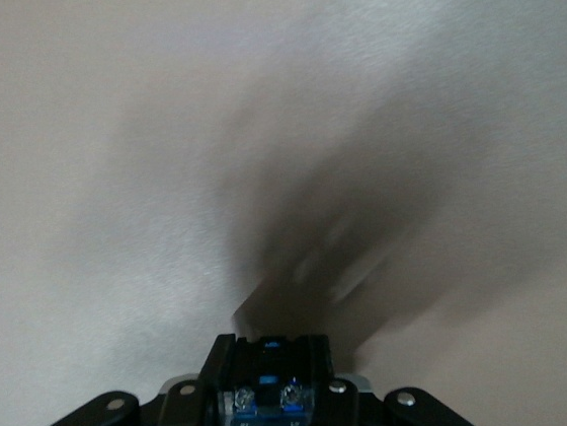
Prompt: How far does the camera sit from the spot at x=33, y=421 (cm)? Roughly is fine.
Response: 21 cm

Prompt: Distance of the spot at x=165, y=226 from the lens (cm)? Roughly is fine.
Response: 16 cm

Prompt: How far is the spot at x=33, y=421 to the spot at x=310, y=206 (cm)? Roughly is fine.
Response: 19 cm

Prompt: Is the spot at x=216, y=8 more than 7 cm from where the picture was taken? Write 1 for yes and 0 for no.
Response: 1

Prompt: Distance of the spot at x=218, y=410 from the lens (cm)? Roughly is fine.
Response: 13 cm

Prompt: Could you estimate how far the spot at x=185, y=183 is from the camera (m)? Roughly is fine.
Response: 0.15 m

